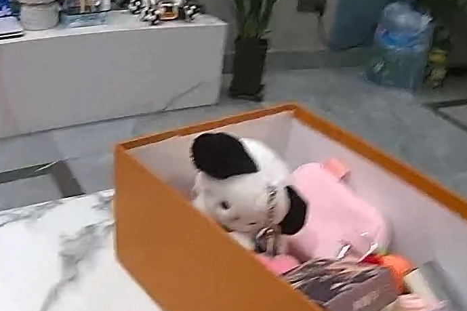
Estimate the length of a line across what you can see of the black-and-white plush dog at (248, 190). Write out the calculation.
Actual size: about 11.3 cm
Opposite edges: (192, 144), (298, 231)
Size in the image = sqrt((298 - 192)^2 + (231 - 144)^2) = 137 px
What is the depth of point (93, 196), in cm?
53.5
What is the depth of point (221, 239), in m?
0.315
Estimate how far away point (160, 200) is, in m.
0.363
